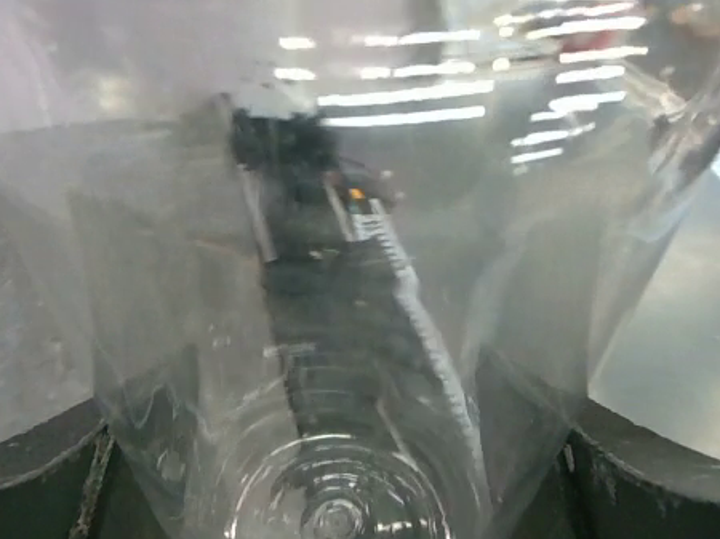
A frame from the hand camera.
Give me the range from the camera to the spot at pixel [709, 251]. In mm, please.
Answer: 578
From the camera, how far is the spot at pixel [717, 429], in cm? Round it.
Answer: 46
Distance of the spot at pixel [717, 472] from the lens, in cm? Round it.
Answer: 8
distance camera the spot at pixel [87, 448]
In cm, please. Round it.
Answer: 8
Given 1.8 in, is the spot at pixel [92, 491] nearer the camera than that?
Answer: no
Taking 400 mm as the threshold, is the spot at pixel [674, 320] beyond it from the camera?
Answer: yes
